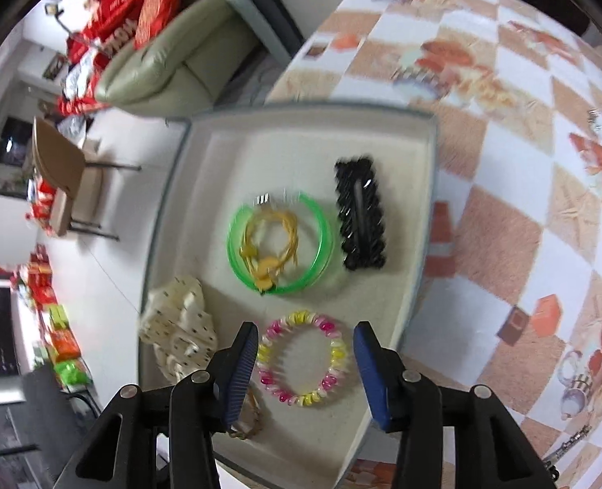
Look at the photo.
From the viewpoint of this photo, the surface at [364, 347] is 9.3 cm away.
The distance between the lens and the surface at [148, 195] is 115.3 cm.
Measured in 3D, the distance from the surface at [414, 236] to the black hair clip at [360, 220] is 3.6 cm.
The estimated depth of the surface at [414, 236] from the camera is 15.1 cm.
The black hair clip at [360, 220] appears at a camera distance of 15.7 cm.
Seen from the camera, the surface at [108, 136] lies at a depth of 162.5 cm.
